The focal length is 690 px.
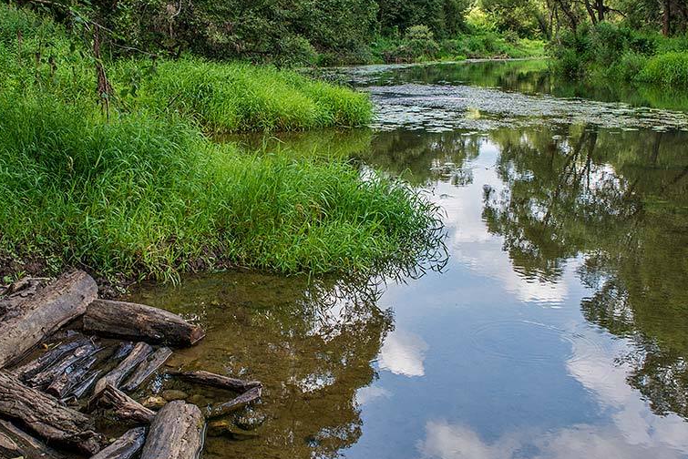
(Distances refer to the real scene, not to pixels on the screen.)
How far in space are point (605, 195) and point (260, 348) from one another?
23.7 ft

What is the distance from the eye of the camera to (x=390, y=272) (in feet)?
23.6

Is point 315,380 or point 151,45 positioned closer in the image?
point 315,380

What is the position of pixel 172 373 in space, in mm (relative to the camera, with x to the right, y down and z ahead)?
(-1143, 961, 4592)

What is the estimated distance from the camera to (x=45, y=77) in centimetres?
995

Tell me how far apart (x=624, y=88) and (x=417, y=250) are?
22.1 m

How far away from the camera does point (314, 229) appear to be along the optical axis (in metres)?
7.10

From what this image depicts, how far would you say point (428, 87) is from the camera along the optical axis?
27.7 meters

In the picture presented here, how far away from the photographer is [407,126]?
16854 mm

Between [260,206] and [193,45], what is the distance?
1221 cm

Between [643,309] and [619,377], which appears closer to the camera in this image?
[619,377]

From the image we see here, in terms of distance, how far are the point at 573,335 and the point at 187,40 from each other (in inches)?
570

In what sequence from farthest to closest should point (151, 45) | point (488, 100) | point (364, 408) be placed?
point (488, 100) > point (151, 45) > point (364, 408)

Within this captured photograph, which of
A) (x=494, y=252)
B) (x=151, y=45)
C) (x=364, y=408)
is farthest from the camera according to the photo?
(x=151, y=45)

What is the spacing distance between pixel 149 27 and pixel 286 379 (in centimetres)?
1300

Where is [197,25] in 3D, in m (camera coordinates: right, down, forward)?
(-3.67, -5.12, 17.05)

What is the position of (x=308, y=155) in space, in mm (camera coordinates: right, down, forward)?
(-621, -1294, 11942)

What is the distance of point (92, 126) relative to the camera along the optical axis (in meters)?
7.76

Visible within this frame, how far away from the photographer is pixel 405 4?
154ft

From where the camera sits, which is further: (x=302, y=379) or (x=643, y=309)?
(x=643, y=309)

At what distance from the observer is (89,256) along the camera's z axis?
6041 millimetres

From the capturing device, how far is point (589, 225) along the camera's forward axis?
29.5 feet

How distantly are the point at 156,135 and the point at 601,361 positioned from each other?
5.41 metres
